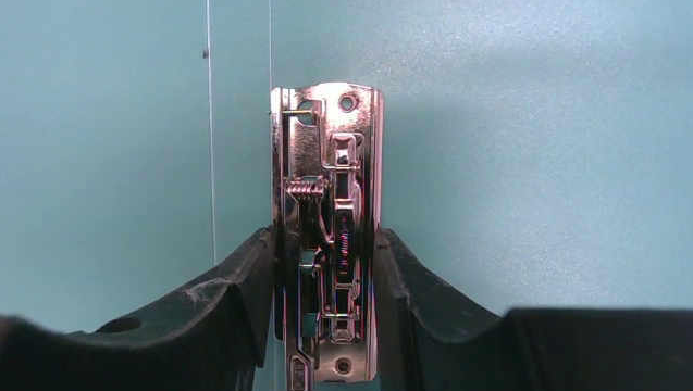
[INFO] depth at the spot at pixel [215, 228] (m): 0.16
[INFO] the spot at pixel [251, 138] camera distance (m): 0.15
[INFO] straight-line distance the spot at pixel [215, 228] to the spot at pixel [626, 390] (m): 0.14
